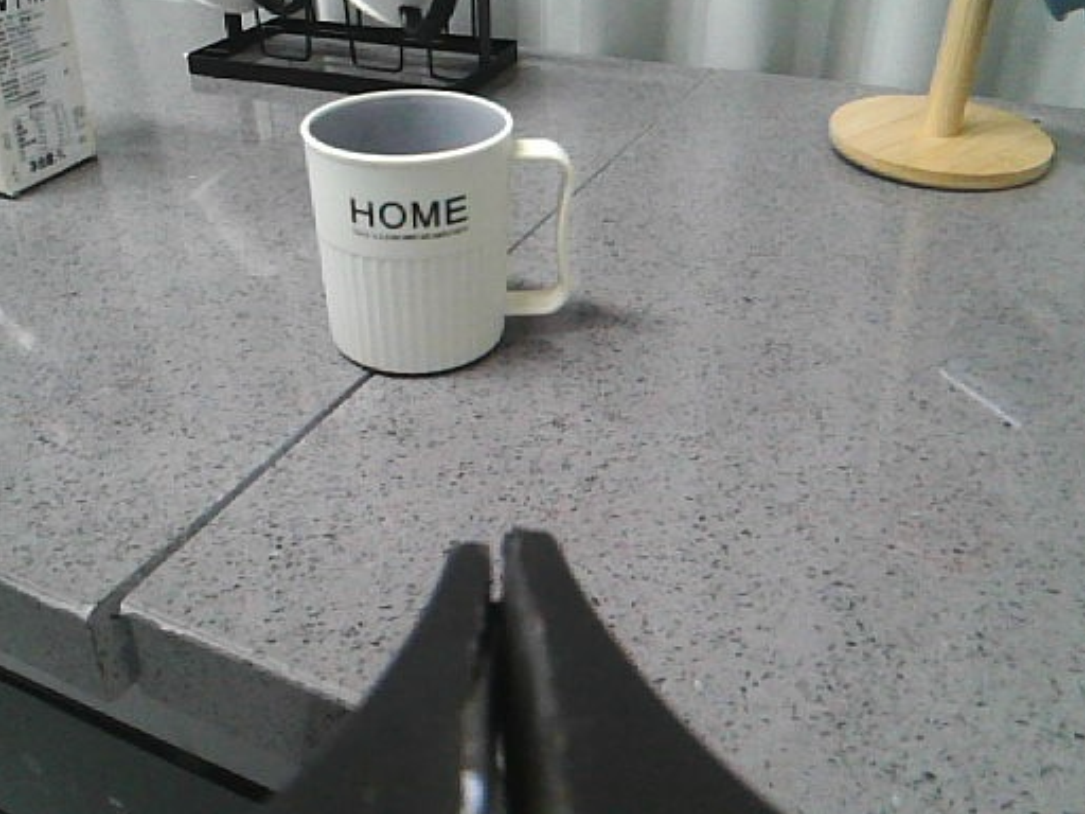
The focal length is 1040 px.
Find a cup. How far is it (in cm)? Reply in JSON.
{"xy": [410, 166], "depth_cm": 37.5}
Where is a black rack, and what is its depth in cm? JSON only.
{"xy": [348, 56], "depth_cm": 82.1}
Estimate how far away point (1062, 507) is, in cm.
35.0
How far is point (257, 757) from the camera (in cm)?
33.6
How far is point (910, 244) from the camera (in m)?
0.524
